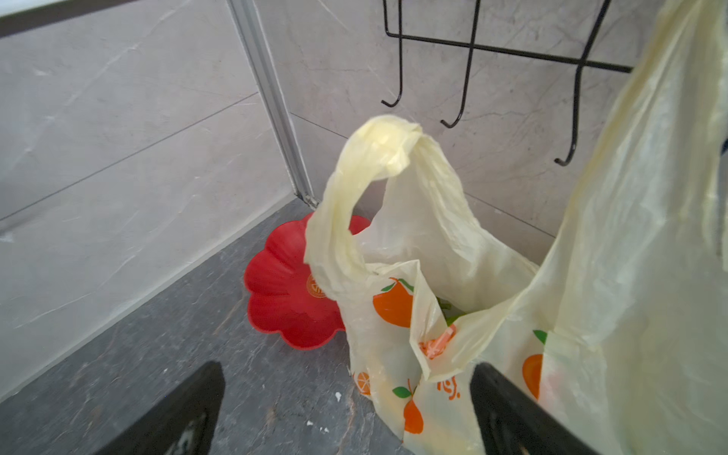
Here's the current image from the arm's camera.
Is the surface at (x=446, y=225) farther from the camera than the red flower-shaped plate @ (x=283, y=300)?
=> Nope.
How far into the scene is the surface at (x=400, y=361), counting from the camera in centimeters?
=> About 29 cm.
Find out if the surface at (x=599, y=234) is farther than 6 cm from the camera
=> Yep.
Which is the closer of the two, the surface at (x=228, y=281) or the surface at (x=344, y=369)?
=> The surface at (x=344, y=369).
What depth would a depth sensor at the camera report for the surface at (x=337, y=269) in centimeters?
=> About 12 cm.
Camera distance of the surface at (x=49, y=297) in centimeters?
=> About 43 cm.
